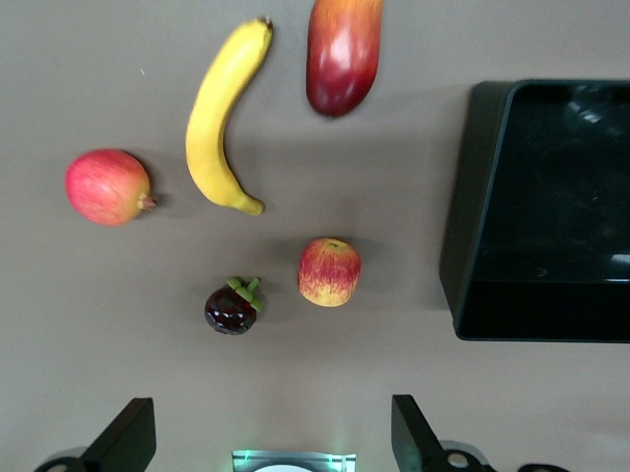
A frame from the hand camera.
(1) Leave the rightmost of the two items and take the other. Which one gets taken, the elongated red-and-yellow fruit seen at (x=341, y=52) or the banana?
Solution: the banana
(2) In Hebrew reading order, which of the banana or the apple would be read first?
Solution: the apple
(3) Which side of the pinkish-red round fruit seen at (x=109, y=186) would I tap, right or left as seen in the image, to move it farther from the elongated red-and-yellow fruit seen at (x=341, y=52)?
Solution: right
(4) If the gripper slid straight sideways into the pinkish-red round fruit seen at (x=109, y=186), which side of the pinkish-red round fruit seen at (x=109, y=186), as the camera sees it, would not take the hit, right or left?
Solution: left
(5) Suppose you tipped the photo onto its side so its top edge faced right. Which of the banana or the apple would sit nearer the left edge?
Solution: the apple
